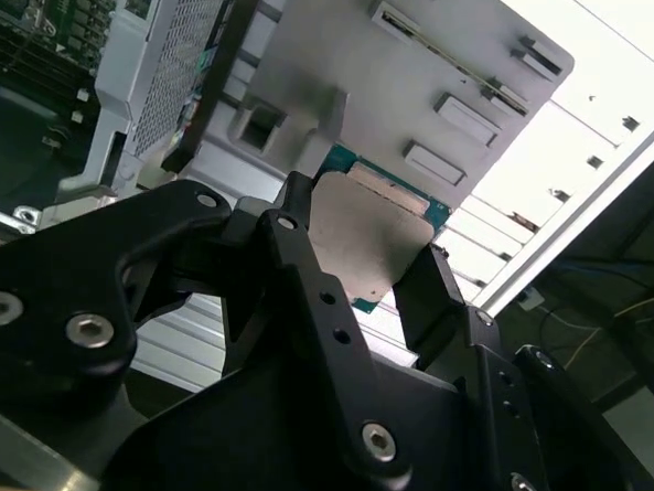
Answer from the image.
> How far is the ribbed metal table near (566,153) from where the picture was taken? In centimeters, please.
38.7
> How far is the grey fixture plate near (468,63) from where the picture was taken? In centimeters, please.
34.6
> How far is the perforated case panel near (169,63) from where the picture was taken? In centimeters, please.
24.9
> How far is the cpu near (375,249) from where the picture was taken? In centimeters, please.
15.2
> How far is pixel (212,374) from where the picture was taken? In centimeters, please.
56.5
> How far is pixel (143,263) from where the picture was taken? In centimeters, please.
8.5
